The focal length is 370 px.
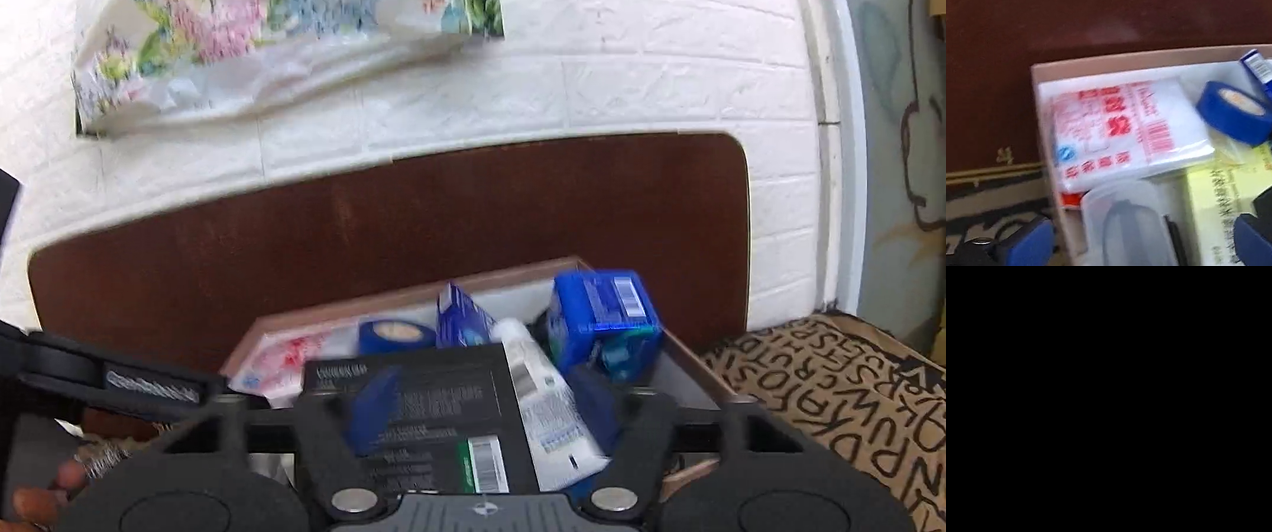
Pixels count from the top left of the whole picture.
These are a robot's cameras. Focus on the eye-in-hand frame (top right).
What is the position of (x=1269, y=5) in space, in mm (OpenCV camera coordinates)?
(145, -117, 304)

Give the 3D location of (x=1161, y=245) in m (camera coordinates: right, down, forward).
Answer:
(0.027, 0.059, 0.190)

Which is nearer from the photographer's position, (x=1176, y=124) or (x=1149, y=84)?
(x=1176, y=124)

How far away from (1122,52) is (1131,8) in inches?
1.51

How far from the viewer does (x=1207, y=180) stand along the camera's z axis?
0.216 metres

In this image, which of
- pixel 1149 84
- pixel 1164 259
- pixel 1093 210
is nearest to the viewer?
pixel 1164 259

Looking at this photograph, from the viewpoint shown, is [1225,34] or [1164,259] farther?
[1225,34]

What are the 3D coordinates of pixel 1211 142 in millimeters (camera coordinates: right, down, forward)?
(65, 6, 231)

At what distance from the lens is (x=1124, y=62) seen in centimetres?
28.6

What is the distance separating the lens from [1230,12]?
0.984 feet

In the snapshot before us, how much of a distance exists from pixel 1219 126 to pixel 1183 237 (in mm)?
77

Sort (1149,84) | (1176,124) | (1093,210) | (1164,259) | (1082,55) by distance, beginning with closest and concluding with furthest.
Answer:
(1164,259)
(1093,210)
(1176,124)
(1149,84)
(1082,55)

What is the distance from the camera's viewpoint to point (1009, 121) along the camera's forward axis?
1.013ft

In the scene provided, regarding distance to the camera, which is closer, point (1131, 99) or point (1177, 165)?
point (1177, 165)

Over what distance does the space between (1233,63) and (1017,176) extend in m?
0.223

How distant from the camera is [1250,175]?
8.52 inches

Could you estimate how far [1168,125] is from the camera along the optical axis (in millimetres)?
231

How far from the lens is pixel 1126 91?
258 millimetres

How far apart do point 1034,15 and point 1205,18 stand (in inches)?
5.57

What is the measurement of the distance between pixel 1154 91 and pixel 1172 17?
0.249 feet

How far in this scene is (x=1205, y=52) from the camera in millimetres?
304

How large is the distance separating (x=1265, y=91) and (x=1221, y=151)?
74mm

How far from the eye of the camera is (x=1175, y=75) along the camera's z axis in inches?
11.91
